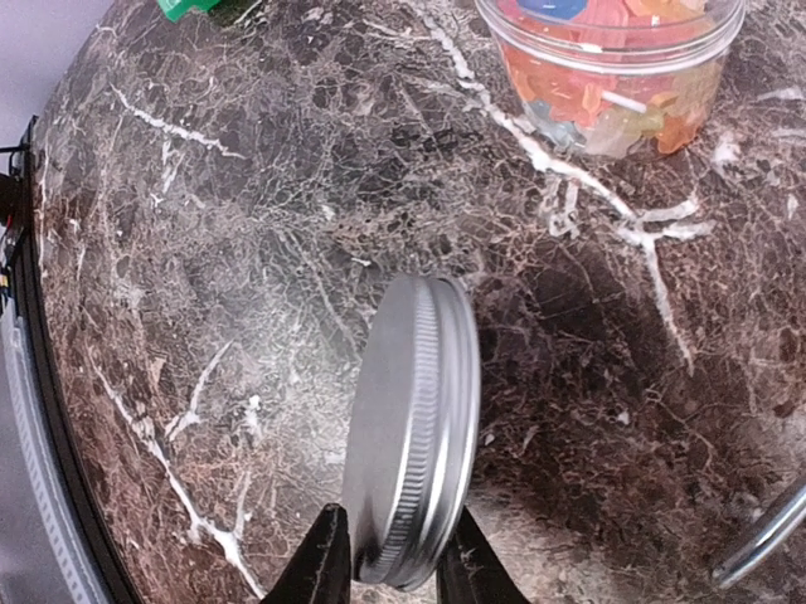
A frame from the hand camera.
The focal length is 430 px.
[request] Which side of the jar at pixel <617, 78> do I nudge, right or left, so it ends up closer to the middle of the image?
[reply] right
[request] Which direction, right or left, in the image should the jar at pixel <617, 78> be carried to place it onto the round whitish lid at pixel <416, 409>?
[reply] left
